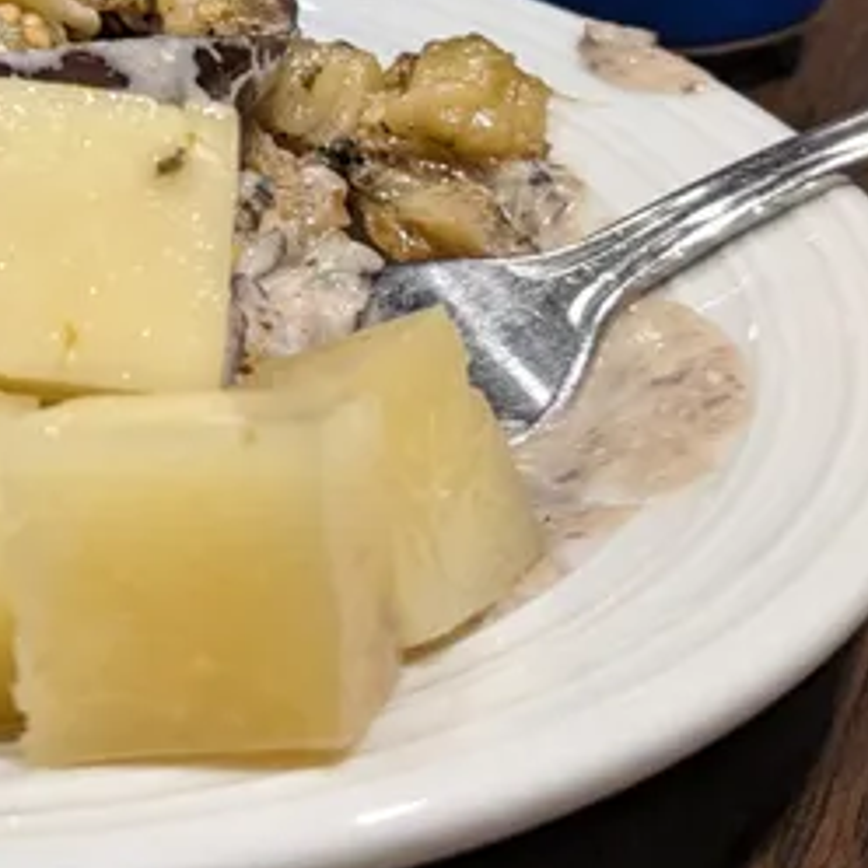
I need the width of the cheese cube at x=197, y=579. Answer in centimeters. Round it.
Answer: 3
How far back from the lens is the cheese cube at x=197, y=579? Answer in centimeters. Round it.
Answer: 27
